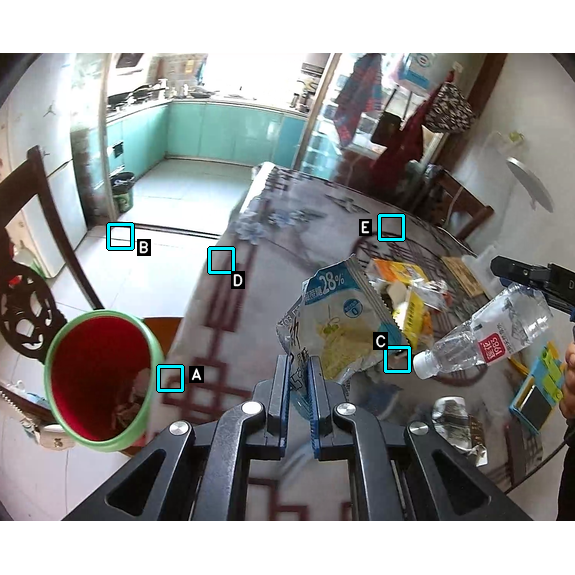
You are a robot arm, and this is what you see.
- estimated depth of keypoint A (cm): 24
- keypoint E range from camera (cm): 62
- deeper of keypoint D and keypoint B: keypoint B
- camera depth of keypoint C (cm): 32
